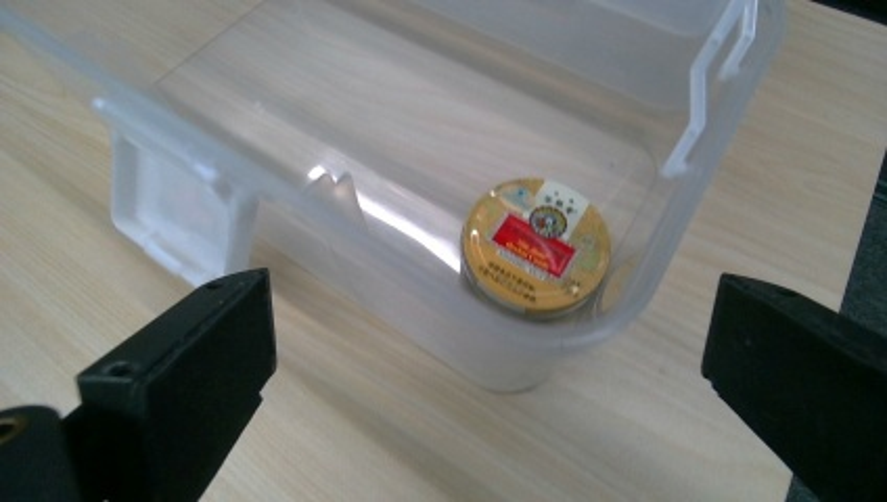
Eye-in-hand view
(1) Would the round gold candy tin @ (534, 233) be too wide to fit between fingers spread 4cm apart?
a: Yes
b: No
Solution: a
(2) Ignoring left and right, is the round gold candy tin @ (534, 233) up or down from the box @ (321, 120) in the picture?
a: up
b: down
Solution: b
(3) Imagine someone sliding the round gold candy tin @ (534, 233) over to the box @ (321, 120). Right or left, in the image?
a: right
b: left
Solution: b
